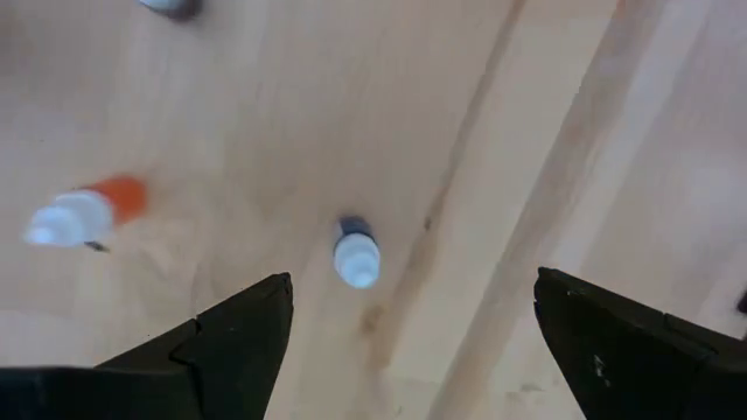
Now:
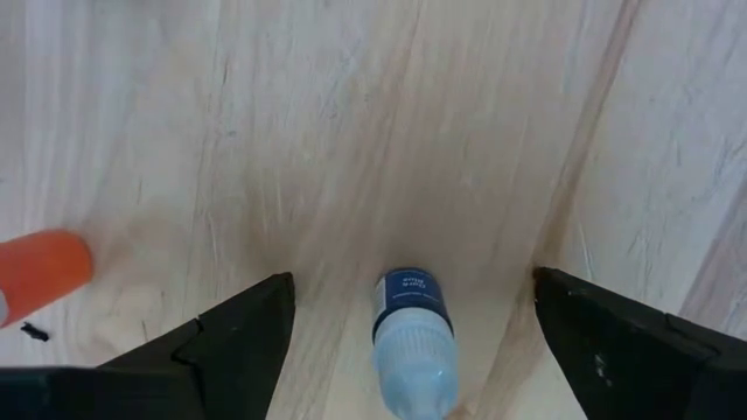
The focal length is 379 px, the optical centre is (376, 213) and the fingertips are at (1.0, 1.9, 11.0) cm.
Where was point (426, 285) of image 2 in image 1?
[363, 226]
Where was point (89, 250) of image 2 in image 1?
[145, 190]
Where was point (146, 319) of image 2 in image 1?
[180, 244]
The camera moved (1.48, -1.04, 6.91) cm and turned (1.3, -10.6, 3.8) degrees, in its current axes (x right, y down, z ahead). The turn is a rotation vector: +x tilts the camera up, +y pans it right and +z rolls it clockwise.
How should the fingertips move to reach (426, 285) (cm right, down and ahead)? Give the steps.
Same point in image 1: (363, 226)
Lens distortion: small
With the camera's turn undone = (363, 226) rotated by (-1.3, 10.6, -3.8) degrees = (435, 233)
Disparity in y = 233 − 285 = -52 px
Pixels from centre = 233 − 213 = 20 px
Depth = (focal length × move down − pixels from centre × move ahead) ÷ disparity = (379 × (-1.04) − 20 × 6.91) ÷ (-52) = (-394.16 − 138.2) ÷ (-52) = -532.36 ÷ (-52) = 10.2 cm
Right of the camera = (x − centre x) × depth ÷ focal length = (426 − 376) × 10.2 ÷ 379 = 1.3 cm
Down from the camera = (y − centre y) × depth ÷ focal length = (285 − 213) × 10.2 ÷ 379 = 1.9 cm
Offset = (right, down, depth) − fingertips = (1.3, 1.9, 10.2) − (1.0, 1.9, 11.0) = (0.3, 0.0, -0.8) cm
Would the fingertips close on that exact spot? yes
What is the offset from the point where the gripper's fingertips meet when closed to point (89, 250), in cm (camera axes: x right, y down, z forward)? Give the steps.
Same point in image 1: (145, 190)
Lens distortion: small
With the camera's turn undone = (145, 190) rotated by (-1.3, 10.6, -3.8) degrees = (232, 212)
Disparity in x = 232 − 89 = 143 px
Pixels from centre = 232 − 376 = -144 px
Depth = (focal length × move right − pixels from centre × move ahead) ÷ disparity = (379 × 1.48 − (-144) × 6.91) ÷ 143 = (560.92 − (-995.04)) ÷ 143 = 1555.96 ÷ 143 = 10.9 cm
Right of the camera ≈ -8.4 cm
Down from the camera ≈ 1.1 cm
Offset = (right, down, depth) − fingertips = (-8.4, 1.1, 10.9) − (1.0, 1.9, 11.0) = (-9.4, -0.8, -0.1) cm
Would the fingertips close on that exact spot? no
